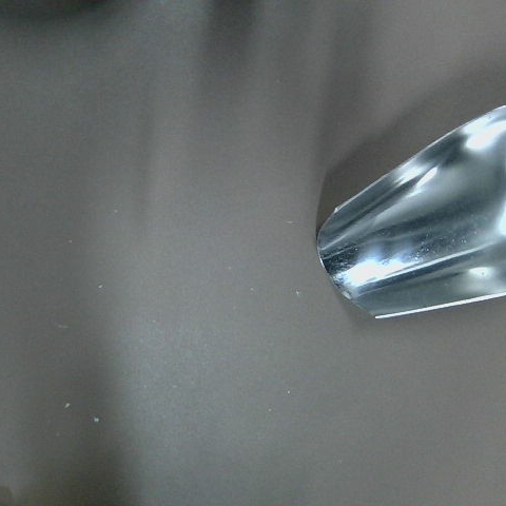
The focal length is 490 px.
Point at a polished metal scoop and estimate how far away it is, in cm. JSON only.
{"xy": [447, 220], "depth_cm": 26.8}
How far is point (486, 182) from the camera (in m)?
0.262
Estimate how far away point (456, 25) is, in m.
0.268
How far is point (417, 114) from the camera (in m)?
0.276
